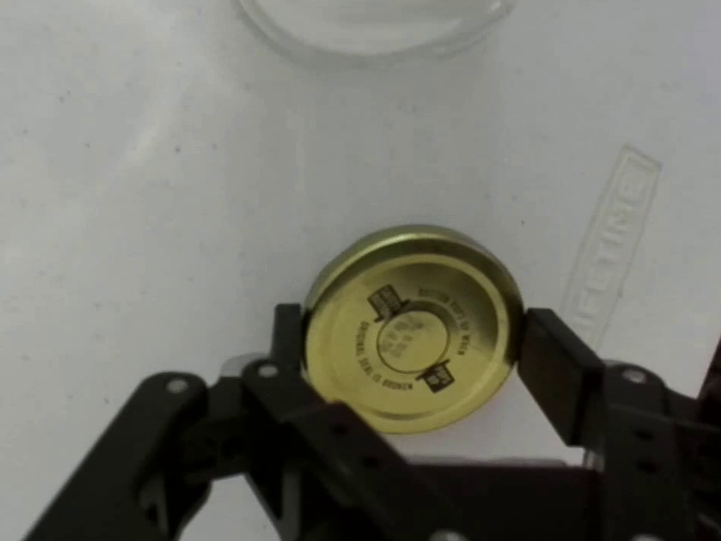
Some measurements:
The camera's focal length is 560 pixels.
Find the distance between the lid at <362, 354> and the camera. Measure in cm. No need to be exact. ~17 centimeters
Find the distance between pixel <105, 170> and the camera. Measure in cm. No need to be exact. ~16 centimeters
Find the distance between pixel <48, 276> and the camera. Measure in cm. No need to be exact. ~16 centimeters
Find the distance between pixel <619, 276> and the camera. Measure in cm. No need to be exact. ~19 centimeters
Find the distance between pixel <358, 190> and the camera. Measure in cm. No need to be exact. ~17 centimeters
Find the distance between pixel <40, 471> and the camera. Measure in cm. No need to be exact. ~17 centimeters
